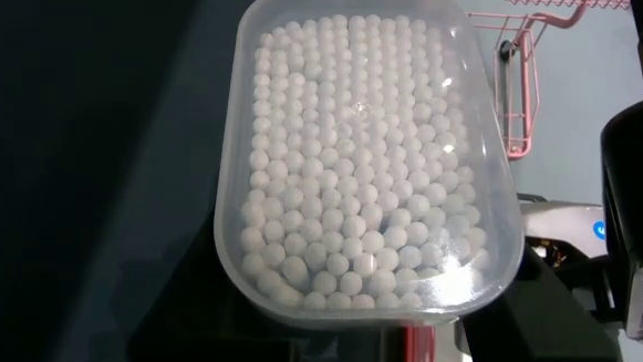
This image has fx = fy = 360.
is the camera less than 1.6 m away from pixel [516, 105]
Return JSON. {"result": true}
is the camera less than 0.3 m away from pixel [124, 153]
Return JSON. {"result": true}
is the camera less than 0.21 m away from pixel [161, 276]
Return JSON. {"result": true}
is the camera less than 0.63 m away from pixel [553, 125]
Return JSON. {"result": false}
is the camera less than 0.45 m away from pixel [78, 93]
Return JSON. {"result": true}
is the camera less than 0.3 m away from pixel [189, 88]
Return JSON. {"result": true}
